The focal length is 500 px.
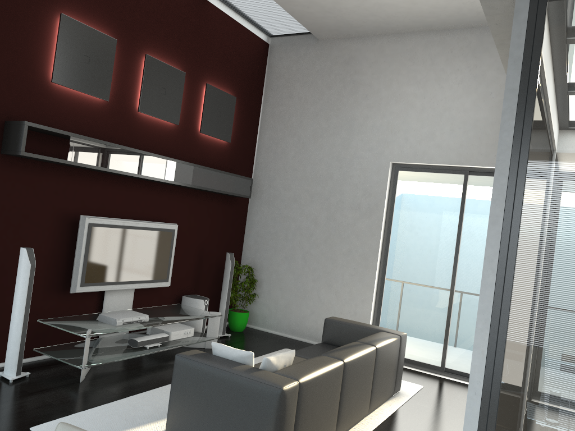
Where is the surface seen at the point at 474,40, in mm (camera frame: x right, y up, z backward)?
(2405, 2253, -6414)

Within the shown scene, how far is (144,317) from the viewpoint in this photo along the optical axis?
535 cm

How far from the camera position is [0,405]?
386cm

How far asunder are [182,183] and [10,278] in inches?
86.3

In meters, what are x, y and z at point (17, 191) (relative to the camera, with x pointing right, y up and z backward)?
(-2.53, 0.22, -4.67)

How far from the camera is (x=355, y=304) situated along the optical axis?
22.8ft

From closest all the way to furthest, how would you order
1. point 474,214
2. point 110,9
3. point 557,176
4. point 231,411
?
1. point 557,176
2. point 231,411
3. point 110,9
4. point 474,214

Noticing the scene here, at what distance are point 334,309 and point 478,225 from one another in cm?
227

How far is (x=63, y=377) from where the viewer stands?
15.2 feet

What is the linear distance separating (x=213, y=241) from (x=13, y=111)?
3353 millimetres

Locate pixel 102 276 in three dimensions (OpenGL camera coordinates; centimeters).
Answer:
(-200, -66, -538)

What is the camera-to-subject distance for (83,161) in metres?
4.91

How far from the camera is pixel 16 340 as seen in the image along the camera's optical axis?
14.5ft

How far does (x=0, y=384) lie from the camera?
4.28 meters

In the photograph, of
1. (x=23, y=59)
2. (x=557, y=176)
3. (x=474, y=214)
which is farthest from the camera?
(x=474, y=214)

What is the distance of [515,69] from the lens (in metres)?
1.89

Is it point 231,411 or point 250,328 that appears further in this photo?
point 250,328

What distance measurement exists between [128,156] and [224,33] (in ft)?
8.72

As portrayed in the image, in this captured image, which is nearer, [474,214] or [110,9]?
[110,9]

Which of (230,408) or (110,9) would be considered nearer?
(230,408)

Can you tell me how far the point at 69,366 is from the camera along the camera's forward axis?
493 centimetres

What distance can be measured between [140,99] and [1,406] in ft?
11.3

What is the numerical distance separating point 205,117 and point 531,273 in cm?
556
